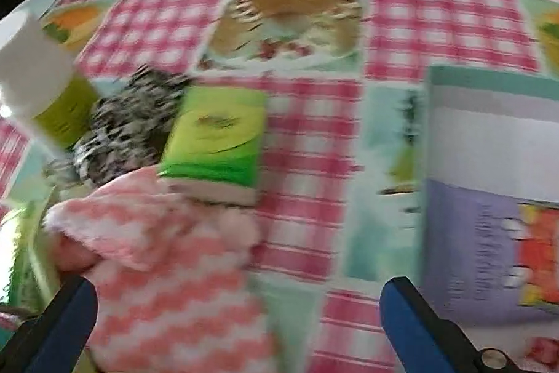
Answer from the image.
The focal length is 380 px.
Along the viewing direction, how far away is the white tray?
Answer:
about 156 mm
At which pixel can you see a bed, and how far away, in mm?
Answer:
not in frame
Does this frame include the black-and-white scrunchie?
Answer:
yes
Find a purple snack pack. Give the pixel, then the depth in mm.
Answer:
(x=521, y=260), 119 mm
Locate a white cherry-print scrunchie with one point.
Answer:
not visible
